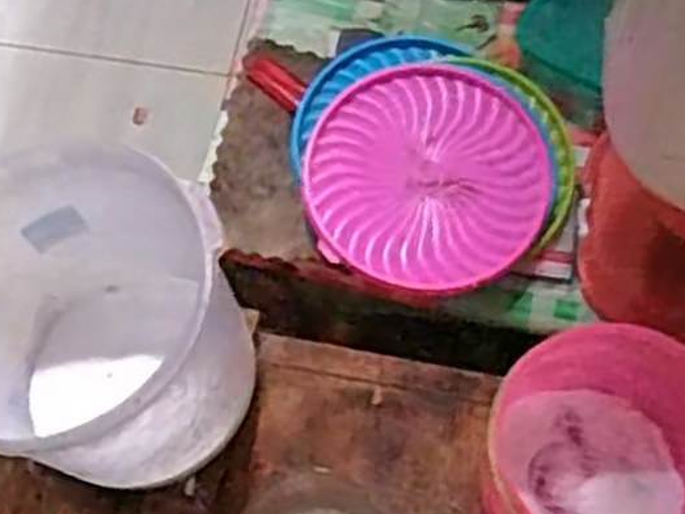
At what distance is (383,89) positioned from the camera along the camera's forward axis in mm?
692

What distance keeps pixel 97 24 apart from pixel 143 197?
1165mm

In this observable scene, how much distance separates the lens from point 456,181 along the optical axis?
26.53 inches

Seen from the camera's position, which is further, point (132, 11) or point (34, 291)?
point (132, 11)

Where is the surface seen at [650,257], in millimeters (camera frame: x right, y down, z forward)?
(202, 0, 676)

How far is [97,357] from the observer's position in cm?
64.4

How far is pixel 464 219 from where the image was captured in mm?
669

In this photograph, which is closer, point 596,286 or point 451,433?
point 451,433

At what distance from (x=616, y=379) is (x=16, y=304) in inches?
13.79

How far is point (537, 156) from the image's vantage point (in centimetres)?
67.4

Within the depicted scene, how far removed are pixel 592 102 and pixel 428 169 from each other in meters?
0.13

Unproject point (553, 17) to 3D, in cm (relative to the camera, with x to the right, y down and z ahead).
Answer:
(14.9, -16.9, 72.9)

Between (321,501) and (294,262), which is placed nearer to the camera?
(321,501)

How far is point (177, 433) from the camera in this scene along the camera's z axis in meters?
0.53

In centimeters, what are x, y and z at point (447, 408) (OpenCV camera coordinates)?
(6.4, 9.2, 62.5)

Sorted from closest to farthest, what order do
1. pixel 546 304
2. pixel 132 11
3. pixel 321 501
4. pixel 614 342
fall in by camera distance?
pixel 614 342, pixel 321 501, pixel 546 304, pixel 132 11

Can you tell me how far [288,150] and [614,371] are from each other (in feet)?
0.89

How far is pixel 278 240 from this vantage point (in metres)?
0.68

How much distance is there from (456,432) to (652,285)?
0.17 m

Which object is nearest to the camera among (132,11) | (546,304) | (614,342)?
(614,342)

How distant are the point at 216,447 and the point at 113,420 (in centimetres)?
12.9

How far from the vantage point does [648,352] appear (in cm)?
54.2

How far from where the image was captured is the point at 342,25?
0.76 m
